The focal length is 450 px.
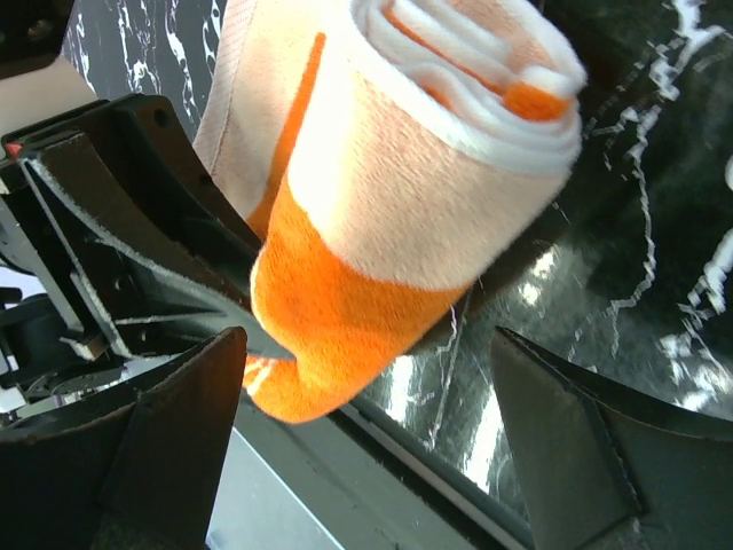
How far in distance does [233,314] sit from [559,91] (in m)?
0.143

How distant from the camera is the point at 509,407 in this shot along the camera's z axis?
0.129 meters

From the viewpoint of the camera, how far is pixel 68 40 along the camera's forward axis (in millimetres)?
478

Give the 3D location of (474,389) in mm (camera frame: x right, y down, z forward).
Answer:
(49, 52, 213)

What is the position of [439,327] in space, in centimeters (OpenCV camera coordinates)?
(3.3, 2.3, 21.8)

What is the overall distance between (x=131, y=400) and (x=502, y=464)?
181 mm

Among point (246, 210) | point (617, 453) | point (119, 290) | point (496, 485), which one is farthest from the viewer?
point (246, 210)

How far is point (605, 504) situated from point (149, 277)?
181 millimetres

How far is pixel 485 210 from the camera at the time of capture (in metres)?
0.124

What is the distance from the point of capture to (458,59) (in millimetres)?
117

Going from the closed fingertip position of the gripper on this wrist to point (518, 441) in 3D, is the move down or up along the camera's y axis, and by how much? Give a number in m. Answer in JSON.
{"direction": "down", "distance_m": 0.025}

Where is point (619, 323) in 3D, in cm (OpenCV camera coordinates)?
(8.7, 1.5, 15.6)

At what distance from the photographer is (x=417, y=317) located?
0.509ft

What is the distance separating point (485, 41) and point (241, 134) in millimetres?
152

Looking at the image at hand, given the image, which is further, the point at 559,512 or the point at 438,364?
the point at 438,364

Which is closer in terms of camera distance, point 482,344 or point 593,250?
point 593,250

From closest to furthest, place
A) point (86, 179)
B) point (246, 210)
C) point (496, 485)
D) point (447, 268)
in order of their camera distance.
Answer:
point (447, 268) < point (86, 179) < point (496, 485) < point (246, 210)

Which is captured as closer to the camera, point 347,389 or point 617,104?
point 617,104

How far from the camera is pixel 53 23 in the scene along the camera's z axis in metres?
0.165

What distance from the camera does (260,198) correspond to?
24.8cm

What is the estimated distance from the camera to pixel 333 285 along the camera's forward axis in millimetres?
150

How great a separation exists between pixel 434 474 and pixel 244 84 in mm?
238

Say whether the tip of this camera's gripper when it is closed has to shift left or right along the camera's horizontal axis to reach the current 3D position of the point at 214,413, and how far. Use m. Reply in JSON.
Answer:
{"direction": "left", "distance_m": 0.040}

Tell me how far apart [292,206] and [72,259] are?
9.9cm

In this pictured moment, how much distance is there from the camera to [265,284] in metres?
0.164

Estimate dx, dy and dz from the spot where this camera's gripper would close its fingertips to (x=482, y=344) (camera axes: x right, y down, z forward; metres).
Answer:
(0.052, 0.010, 0.053)

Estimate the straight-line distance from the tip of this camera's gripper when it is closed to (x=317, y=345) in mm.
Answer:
27
